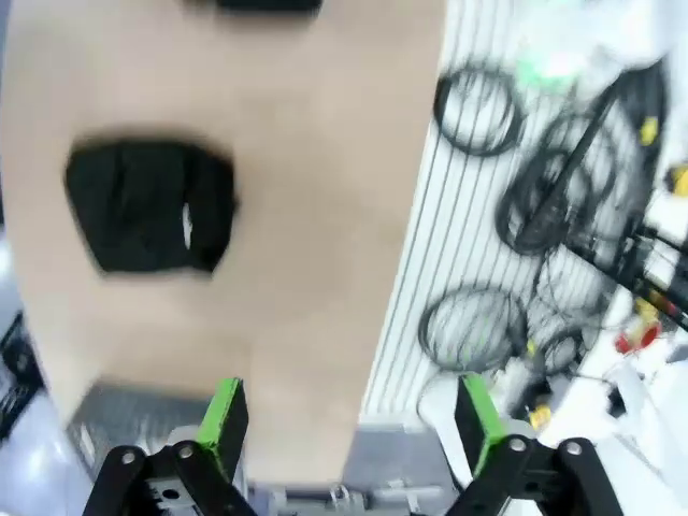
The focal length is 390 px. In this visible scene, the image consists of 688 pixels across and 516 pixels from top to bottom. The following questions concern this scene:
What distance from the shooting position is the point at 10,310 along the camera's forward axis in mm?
1393

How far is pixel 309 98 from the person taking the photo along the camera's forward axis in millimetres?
426

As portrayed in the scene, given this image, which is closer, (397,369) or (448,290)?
(448,290)

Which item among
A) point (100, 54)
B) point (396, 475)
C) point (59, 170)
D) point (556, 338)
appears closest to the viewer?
point (100, 54)

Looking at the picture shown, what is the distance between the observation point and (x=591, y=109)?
0.60m

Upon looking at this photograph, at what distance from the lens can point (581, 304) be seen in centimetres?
79.8

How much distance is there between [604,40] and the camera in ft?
1.28

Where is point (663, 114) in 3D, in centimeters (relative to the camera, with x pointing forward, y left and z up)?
(58.9, -70.0, 31.4)

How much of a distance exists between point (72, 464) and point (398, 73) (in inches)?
110.28

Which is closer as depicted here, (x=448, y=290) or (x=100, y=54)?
(x=100, y=54)

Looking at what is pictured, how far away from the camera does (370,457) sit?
2.09m

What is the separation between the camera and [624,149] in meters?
0.65

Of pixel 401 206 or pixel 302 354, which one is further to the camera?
pixel 302 354

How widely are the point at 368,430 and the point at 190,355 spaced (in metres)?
1.66

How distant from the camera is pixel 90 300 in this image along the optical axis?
49.6 cm

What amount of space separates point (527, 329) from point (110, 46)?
923 mm

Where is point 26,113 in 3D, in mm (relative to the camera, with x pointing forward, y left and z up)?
(368, 423, 195)

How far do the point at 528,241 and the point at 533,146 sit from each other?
0.590 feet

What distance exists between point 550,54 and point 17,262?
0.92 metres

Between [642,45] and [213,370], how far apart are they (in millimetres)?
787

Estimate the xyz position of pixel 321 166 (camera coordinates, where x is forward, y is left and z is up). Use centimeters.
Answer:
(46.2, 2.5, 11.2)

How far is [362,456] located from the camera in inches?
81.70

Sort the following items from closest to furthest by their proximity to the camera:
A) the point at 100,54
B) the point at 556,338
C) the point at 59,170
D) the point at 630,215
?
1. the point at 100,54
2. the point at 59,170
3. the point at 630,215
4. the point at 556,338
